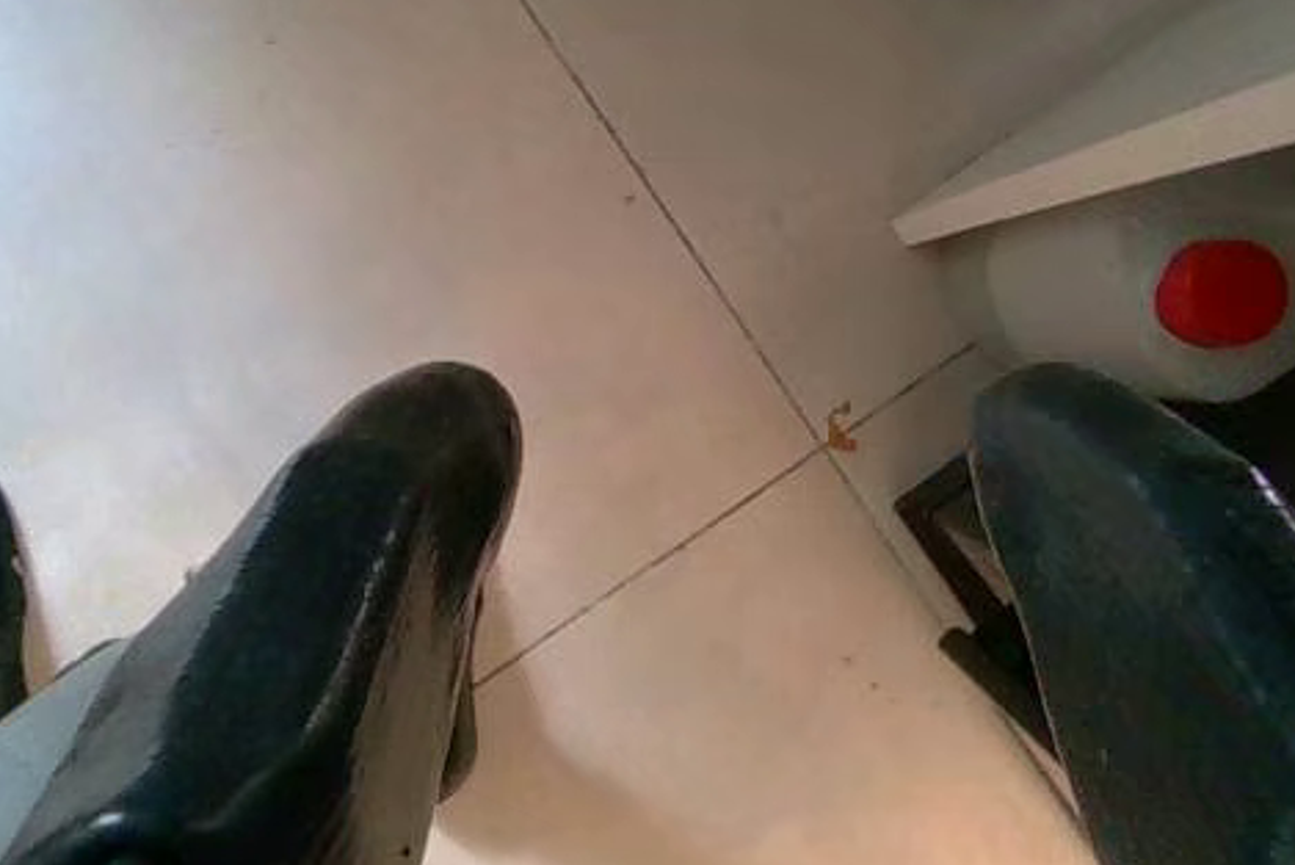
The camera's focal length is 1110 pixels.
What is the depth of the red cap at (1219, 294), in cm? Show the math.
Physical size ≈ 5.5 cm
Opposite edges: (1155, 294), (1288, 294)
Apparent size = 1288 - 1155 = 133 px
Distance = focal length * physical size / apparent size = 1110 * 5.5 / 133 = 45.9 cm
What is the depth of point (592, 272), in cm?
67.1
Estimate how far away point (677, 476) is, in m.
0.68
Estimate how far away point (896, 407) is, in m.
0.69
